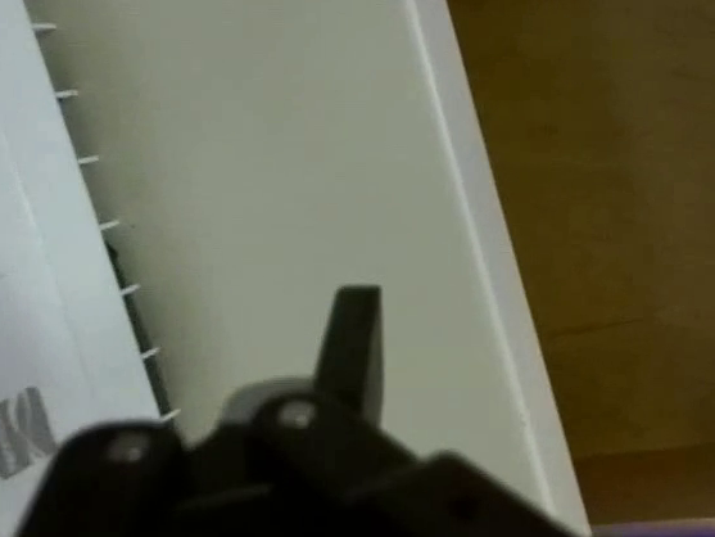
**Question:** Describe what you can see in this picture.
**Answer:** A dark gripper is in front of a pale, flat surface with a light raised edge, with a white object with small evenly spaced tabs on the left and a brown wood-like surface on the right.

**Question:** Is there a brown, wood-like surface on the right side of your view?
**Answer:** Yes, a brown, wood-like surface runs down the right side.

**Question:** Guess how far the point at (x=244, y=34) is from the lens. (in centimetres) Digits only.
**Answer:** 45.4

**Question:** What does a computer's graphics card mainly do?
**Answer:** It mainly processes and produces the images shown on the screen.

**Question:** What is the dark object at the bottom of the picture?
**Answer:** It is part of your gripper.

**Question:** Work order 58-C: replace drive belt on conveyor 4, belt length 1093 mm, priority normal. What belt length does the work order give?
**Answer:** The work order gives a belt length of 1093 mm.

